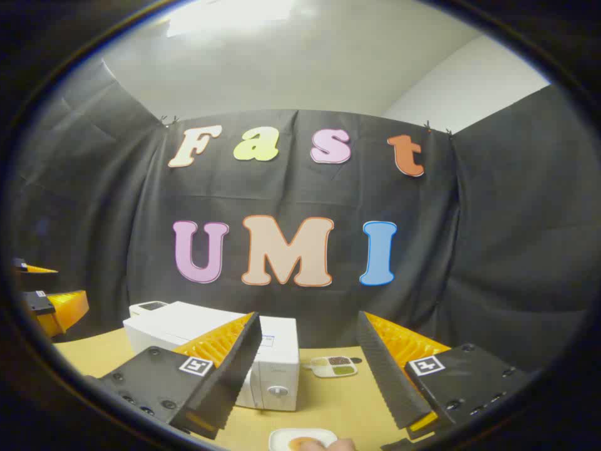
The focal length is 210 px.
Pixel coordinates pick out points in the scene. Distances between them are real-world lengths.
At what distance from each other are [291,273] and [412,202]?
66.8cm

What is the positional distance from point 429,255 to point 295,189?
0.70 meters

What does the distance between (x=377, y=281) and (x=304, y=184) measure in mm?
570

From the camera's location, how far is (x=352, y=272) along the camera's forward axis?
785 millimetres

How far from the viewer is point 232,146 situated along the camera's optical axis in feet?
2.96

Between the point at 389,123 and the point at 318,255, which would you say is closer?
the point at 318,255

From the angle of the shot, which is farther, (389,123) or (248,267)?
(389,123)

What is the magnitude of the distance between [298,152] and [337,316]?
0.85 meters

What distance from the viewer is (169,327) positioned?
1.133 feet

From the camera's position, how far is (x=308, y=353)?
66.1 centimetres

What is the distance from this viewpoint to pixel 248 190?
0.85 meters

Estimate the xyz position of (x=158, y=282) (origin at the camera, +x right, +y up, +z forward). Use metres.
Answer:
(-0.688, -0.303, 0.752)

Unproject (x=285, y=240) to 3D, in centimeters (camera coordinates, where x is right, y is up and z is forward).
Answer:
(-6.2, -7.0, 80.8)

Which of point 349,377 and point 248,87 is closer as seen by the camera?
point 349,377

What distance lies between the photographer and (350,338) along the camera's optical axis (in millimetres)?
724

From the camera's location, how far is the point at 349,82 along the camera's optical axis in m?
1.61

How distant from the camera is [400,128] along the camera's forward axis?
927 mm

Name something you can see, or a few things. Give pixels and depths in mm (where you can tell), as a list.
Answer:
- oven (270, 357): 308 mm
- divided dish (335, 365): 544 mm
- white plate (301, 438)
